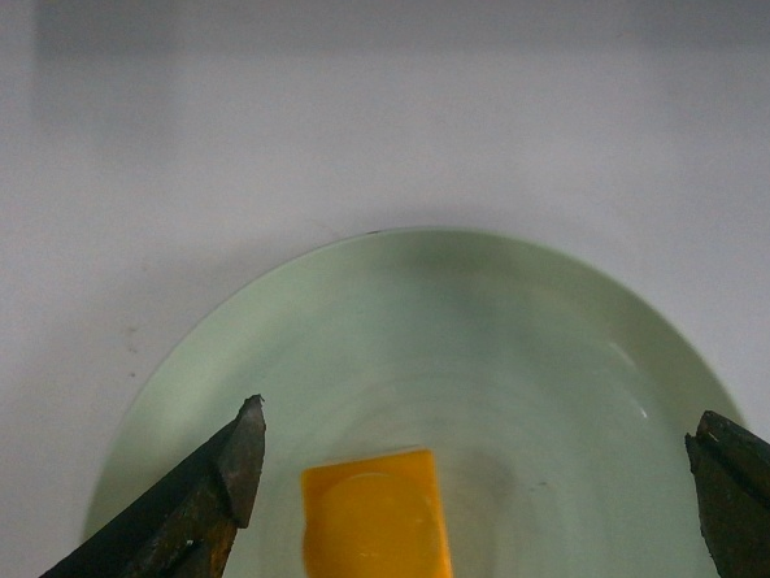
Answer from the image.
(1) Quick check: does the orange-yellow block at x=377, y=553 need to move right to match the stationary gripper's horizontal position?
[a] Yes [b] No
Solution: [a] Yes
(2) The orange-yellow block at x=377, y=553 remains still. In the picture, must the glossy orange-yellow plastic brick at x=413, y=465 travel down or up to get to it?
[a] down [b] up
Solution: [a] down
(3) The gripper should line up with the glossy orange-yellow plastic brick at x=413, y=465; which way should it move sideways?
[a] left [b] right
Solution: [a] left
